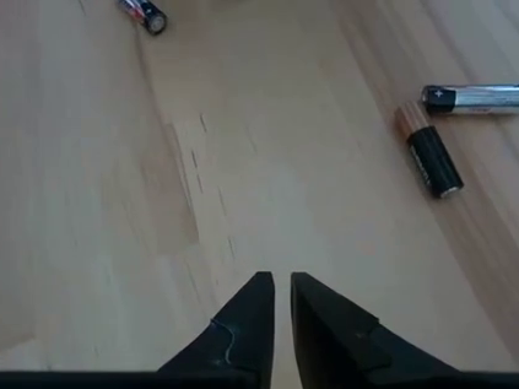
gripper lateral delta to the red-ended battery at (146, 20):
left: 0.068 m
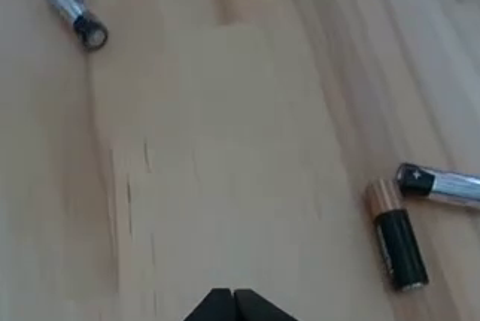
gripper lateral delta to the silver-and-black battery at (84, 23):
left: 0.063 m
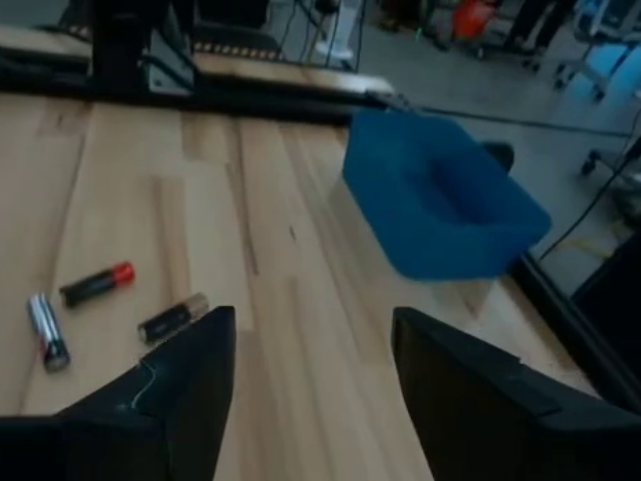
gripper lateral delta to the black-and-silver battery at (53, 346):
left: 0.135 m
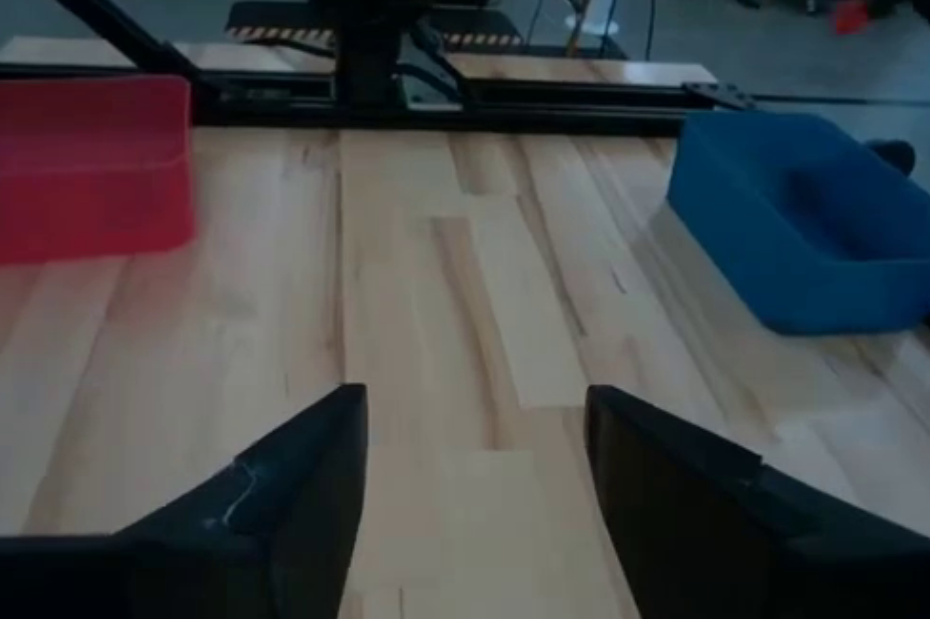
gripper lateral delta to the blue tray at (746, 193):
right: 0.200 m
